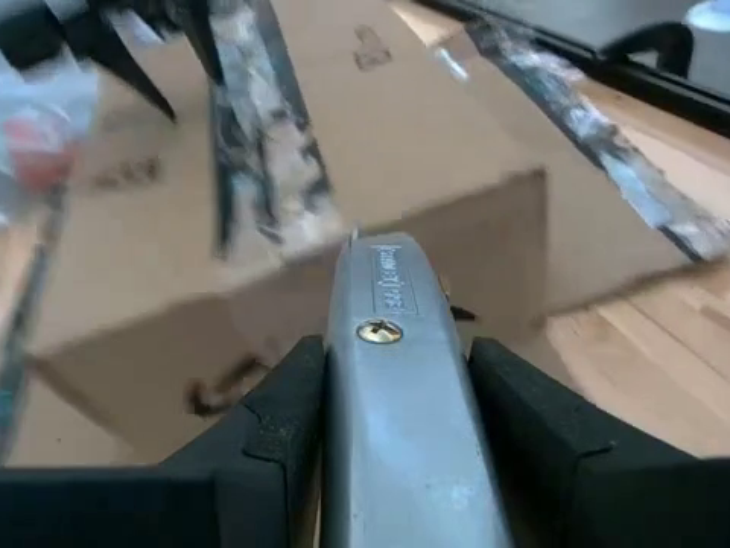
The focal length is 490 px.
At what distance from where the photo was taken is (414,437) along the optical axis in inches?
2.93

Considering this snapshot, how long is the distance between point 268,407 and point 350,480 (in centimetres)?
1.6

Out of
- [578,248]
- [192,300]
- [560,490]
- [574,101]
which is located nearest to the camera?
[560,490]

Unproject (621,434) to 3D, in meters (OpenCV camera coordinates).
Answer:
(0.033, 0.021, 0.065)

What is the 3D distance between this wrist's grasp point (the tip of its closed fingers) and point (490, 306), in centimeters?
16.7

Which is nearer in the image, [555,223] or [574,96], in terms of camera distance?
[555,223]

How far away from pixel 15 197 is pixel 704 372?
63.2 centimetres

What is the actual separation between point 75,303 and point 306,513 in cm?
19.6

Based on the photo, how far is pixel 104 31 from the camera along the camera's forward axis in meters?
0.33

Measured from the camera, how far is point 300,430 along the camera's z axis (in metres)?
0.07

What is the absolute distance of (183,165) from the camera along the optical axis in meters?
0.29

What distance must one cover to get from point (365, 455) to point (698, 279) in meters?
0.31

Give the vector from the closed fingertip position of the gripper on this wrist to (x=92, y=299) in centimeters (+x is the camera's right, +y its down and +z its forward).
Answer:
(-13.3, -0.7, 11.4)

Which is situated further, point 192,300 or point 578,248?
point 578,248

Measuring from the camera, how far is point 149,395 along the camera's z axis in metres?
0.24

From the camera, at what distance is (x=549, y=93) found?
1.510 ft

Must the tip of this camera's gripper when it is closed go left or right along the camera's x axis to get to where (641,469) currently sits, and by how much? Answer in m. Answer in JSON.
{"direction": "right", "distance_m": 0.021}

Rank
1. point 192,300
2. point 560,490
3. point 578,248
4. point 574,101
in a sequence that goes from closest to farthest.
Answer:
1. point 560,490
2. point 192,300
3. point 578,248
4. point 574,101

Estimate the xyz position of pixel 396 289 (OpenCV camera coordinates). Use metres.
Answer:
(0.006, 0.003, 0.104)

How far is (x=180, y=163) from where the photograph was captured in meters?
0.29

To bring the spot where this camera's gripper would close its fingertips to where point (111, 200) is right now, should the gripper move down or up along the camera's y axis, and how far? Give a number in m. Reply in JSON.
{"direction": "up", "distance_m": 0.061}

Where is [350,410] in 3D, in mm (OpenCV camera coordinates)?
(-2, 22, 79)

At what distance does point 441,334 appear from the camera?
9.3 cm

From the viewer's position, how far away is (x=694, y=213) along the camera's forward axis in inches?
13.19

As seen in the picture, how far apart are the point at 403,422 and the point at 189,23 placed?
0.38 meters

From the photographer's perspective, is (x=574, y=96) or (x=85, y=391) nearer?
(x=85, y=391)

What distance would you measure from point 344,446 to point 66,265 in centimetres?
22.8
